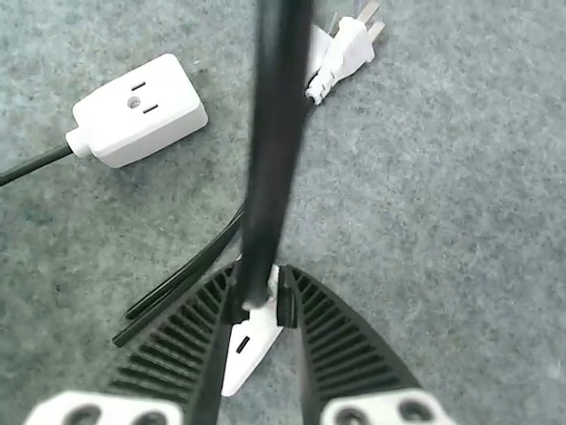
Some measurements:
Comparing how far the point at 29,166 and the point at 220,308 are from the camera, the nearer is the point at 220,308.
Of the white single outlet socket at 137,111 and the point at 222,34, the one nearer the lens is the white single outlet socket at 137,111.
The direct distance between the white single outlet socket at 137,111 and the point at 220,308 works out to 95 mm.
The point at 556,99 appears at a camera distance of 193 mm.
